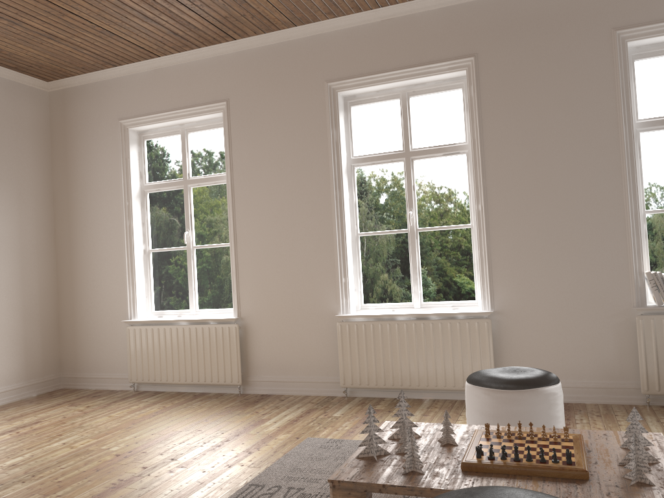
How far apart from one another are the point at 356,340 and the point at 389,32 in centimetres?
248

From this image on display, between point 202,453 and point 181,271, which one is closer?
point 202,453

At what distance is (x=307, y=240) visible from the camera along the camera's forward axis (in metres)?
4.85

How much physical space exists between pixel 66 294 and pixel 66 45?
2.40 meters

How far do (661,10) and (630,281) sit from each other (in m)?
1.86

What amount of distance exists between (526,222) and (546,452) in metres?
2.38

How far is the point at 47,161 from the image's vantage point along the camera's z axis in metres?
5.83

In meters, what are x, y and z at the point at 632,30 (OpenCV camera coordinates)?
(2.08, -1.52, 3.99)

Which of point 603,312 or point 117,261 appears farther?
point 117,261

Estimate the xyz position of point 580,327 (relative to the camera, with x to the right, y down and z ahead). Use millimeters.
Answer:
(1765, 561, 4092)

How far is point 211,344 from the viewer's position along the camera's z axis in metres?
5.09

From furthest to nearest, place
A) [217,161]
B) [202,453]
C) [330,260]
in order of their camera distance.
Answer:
[217,161] > [330,260] > [202,453]

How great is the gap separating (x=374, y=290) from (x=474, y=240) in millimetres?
928

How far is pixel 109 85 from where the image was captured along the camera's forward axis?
5.62 metres

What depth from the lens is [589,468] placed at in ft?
6.70

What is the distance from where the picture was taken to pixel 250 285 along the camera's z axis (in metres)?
5.04

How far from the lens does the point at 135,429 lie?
4058mm

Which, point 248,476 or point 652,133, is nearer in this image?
point 248,476

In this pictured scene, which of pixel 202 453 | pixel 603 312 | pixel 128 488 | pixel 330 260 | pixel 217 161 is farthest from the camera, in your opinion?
pixel 217 161

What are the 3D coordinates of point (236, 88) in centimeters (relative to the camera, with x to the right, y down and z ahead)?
(-85, -143, 511)

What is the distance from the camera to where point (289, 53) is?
493 centimetres

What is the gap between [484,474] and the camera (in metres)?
2.04

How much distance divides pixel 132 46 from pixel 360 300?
9.77ft
